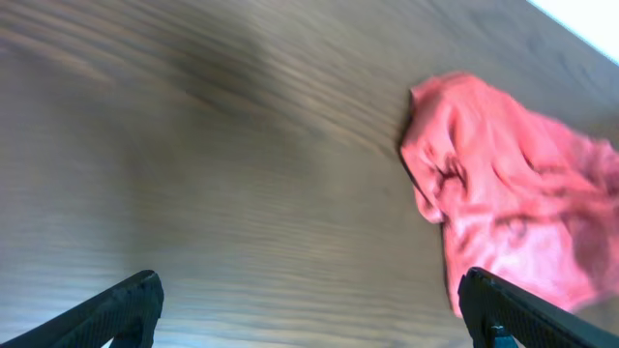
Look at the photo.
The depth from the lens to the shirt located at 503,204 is 38 cm.
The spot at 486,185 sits 37 cm from the camera.
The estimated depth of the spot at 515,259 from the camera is 38 cm.
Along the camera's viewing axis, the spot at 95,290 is 20 cm out.
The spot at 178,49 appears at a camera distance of 25 cm.
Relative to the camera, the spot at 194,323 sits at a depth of 22 cm.
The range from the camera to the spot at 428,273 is 33 cm.
